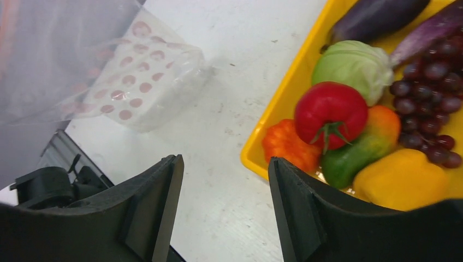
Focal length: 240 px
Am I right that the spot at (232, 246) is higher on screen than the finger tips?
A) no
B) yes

A)

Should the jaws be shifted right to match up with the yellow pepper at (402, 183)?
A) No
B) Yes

B)

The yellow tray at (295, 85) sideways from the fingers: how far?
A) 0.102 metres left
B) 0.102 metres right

B)

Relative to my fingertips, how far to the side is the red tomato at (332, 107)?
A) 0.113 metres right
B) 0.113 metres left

A)

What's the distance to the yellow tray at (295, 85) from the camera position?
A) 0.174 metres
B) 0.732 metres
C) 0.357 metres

C)

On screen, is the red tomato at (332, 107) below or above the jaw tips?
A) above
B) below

A)

